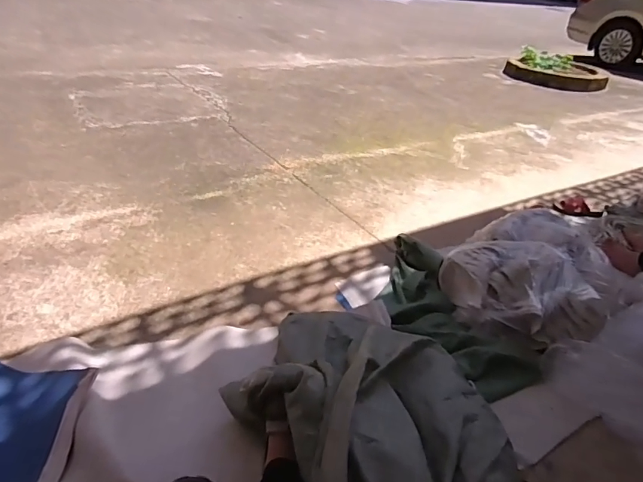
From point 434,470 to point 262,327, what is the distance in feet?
2.174

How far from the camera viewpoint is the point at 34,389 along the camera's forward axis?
1.035 m

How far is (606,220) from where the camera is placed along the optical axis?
6.553 feet

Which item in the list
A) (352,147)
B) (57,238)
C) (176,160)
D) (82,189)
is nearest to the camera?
(57,238)

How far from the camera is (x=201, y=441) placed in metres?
0.996

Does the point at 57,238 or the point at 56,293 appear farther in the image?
the point at 57,238

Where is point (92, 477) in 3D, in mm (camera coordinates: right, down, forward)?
(-476, 492, 901)

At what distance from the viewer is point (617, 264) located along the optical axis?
5.435 feet

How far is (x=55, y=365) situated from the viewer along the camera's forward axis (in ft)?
3.580

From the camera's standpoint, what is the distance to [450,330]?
4.147 feet

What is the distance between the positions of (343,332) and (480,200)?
1.289 meters

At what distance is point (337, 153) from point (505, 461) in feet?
6.605

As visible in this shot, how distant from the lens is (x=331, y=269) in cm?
157.1

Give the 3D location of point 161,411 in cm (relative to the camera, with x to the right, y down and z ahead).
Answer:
(-38.0, 40.5, 102.4)

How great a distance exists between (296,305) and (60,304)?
734 mm

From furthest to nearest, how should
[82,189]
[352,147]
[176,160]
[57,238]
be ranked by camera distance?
[352,147], [176,160], [82,189], [57,238]

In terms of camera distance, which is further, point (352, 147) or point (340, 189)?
point (352, 147)

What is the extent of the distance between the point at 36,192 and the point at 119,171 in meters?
0.393

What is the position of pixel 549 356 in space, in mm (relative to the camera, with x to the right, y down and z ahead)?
(633, 321, 1174)

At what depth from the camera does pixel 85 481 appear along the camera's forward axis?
0.899 metres

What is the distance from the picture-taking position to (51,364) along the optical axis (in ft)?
3.584

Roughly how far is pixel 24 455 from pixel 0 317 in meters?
0.525
